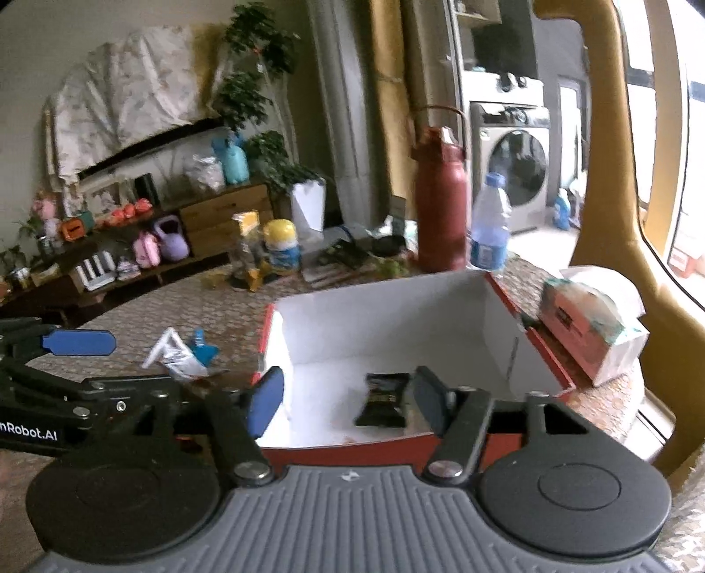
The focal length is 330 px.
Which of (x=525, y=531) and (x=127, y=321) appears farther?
(x=127, y=321)

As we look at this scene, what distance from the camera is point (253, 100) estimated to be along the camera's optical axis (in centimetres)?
150.2

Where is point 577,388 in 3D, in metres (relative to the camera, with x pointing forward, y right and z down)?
(0.329, 0.287, 0.119)

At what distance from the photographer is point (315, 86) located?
5.282ft

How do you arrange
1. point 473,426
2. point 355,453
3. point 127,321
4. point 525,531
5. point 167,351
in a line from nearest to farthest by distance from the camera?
point 525,531 → point 473,426 → point 355,453 → point 167,351 → point 127,321

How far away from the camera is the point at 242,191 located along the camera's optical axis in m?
1.640

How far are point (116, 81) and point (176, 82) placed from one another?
1.267 feet

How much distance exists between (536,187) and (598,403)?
191.5 cm

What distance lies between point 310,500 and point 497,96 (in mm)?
1977

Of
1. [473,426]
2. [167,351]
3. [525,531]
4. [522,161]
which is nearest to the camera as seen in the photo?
[525,531]

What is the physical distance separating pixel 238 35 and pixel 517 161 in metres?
1.731

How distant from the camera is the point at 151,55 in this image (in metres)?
1.228

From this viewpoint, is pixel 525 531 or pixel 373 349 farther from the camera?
pixel 373 349

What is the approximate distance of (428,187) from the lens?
53.0 cm

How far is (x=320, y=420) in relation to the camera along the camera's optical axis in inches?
14.33

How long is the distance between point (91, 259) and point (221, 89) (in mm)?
1300

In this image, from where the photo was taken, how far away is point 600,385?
322 millimetres

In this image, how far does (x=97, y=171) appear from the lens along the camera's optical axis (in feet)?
4.938

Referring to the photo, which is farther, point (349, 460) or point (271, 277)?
point (271, 277)

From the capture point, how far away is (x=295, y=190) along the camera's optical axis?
170.4cm

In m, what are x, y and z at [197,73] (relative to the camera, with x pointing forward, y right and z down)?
(1.413, -0.860, -1.249)

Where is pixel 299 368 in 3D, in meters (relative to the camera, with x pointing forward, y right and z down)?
(0.444, -0.069, 0.102)

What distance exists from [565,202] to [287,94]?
1.925 metres
